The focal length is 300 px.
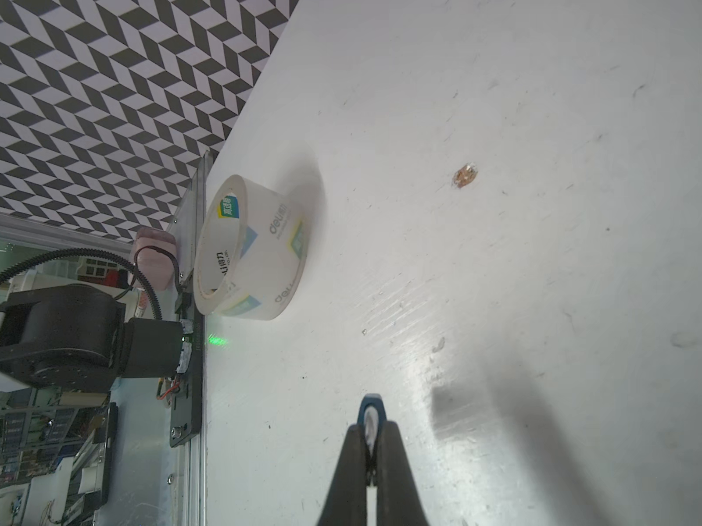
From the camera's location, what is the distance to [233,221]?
0.27 meters

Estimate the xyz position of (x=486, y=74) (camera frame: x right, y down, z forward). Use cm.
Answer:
(6.7, -8.6, 14.5)

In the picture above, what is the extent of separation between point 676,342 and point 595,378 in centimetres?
2.2

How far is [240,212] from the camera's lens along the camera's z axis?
0.709 ft

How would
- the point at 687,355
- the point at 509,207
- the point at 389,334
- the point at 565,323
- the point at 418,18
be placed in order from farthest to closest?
the point at 418,18 → the point at 389,334 → the point at 509,207 → the point at 565,323 → the point at 687,355

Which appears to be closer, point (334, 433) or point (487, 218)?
point (487, 218)

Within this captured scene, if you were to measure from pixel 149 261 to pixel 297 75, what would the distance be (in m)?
0.35

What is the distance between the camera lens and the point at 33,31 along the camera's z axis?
0.37 m

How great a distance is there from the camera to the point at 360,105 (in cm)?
21.8

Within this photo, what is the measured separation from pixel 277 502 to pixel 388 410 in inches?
4.69

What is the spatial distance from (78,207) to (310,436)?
2.036 feet

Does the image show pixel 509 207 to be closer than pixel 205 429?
Yes

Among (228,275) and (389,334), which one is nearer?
(389,334)

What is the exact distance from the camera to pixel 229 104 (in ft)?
1.56

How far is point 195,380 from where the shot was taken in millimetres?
329

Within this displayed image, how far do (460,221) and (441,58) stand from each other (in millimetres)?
96

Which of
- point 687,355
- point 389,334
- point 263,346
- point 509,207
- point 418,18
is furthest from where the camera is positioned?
point 263,346

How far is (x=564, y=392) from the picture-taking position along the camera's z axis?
9.3cm

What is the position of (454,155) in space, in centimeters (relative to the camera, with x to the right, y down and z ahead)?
(5.3, -5.0, 14.8)

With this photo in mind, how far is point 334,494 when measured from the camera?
0.06 m

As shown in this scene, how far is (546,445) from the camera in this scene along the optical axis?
9.3 centimetres

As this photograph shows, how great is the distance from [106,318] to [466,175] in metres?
0.36

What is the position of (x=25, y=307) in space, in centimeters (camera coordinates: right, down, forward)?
(-29.5, 3.9, 28.0)
